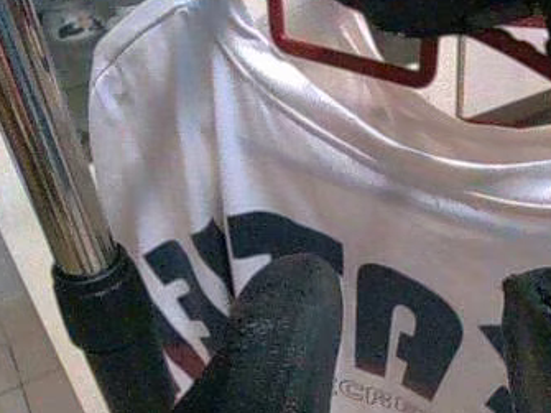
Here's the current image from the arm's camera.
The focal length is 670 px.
the point at (219, 58) range from camera (mm)	334
Euclidean the point at (219, 58)–the point at (9, 362) (mm)	992
est. distance the point at (148, 245) to the point at (454, 329) (mm)	193
farther from viewpoint the point at (229, 204) vs the point at (9, 362)	point at (9, 362)
Distance (the point at (229, 204), the point at (170, 397)) (mm)	108
further back: the point at (170, 397) or the point at (148, 245)	point at (148, 245)
